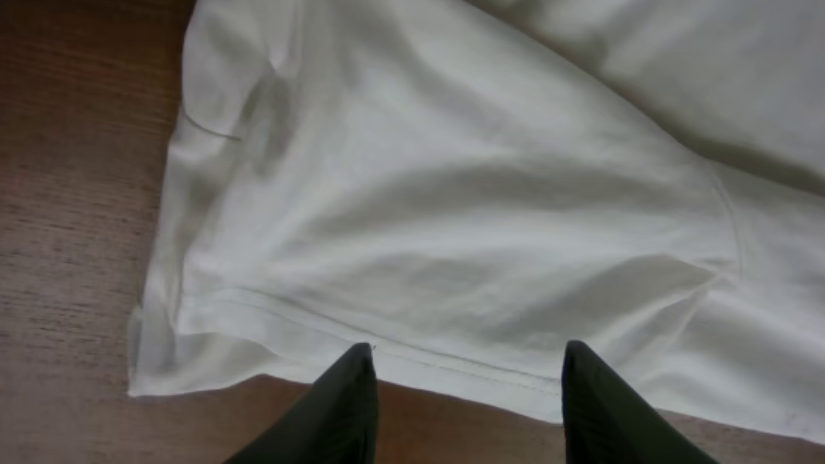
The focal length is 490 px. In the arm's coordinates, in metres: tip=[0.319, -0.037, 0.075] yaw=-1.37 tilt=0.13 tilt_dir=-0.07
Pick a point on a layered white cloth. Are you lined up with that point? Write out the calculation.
Layered white cloth: at (433, 202)
Going straight down, the gripper lands at: (463, 212)
Error right in the picture ~ -0.011 m
Error up in the picture ~ 0.003 m
Picture right, in the arm's axes = (cos(yaw), sin(yaw)) = (cos(-1.37), sin(-1.37)) = (0.199, -0.980)
Picture up, in the arm's axes = (-sin(yaw), cos(yaw)) = (0.980, 0.199)
Move = error right * picture right + error up * picture up = -0.011 * (0.199, -0.980) + 0.003 * (0.980, 0.199) = (0.001, 0.011) m
Goal = tip + move = (0.319, -0.037) + (0.001, 0.011) = (0.320, -0.026) m
Length of the move = sqrt(0.001**2 + 0.011**2) = 0.011 m
Lined up (within 0.02 m)? 0.011 < 0.02, so yes
